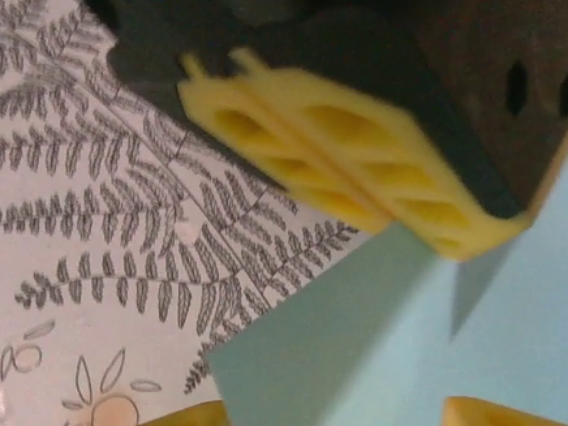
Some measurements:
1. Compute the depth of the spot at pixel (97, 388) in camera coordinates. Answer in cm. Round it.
12 cm
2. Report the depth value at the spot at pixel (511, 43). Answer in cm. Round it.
5 cm
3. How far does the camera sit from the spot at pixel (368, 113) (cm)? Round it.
5 cm
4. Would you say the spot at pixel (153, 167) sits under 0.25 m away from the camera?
yes
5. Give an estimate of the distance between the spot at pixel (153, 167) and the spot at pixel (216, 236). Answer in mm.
27 mm
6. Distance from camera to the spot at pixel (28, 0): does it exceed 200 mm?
no
